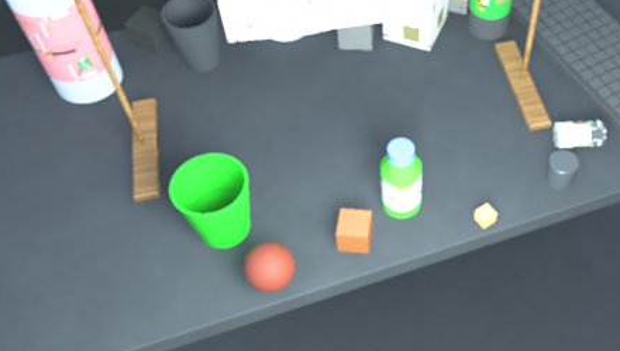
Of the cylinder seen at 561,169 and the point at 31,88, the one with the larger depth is the point at 31,88.
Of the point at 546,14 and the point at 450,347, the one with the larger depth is the point at 450,347.
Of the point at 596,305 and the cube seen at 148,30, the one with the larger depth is the point at 596,305.
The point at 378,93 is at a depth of 102.3 cm.
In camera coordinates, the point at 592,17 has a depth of 104.9 cm.
